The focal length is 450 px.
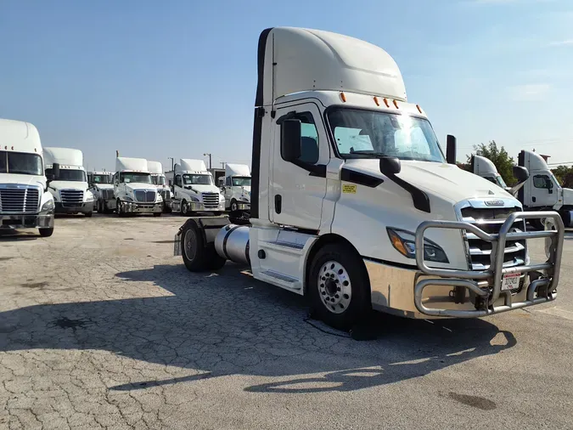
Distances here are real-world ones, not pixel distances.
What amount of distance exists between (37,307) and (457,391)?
5.16 meters

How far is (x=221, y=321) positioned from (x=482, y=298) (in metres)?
2.95

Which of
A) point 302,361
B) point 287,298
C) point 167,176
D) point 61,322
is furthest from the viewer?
point 167,176

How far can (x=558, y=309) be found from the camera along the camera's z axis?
6.35 meters

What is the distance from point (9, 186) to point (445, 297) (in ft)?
41.9

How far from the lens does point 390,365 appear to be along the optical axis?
13.7 feet

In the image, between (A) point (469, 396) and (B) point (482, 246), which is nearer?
(A) point (469, 396)

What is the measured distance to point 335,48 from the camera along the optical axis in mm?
6051

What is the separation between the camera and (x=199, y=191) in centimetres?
2494

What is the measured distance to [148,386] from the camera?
3.67 m

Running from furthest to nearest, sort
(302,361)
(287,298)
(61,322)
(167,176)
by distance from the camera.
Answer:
(167,176), (287,298), (61,322), (302,361)

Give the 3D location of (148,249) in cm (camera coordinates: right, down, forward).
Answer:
(-355, 88, 1160)

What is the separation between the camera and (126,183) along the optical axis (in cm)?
2445

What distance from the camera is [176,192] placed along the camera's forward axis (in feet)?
87.5

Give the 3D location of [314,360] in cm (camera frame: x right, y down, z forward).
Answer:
(26, 137, 426)

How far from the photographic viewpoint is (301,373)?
3.97 m

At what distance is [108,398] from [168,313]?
7.78 ft

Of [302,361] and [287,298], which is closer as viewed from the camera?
[302,361]

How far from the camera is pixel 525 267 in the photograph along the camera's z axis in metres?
4.53

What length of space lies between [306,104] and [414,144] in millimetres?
1449

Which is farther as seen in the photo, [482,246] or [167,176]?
[167,176]

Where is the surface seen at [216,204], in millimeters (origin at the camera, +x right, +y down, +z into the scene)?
(-3897, -594, 25297)

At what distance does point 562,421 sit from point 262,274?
3.90m
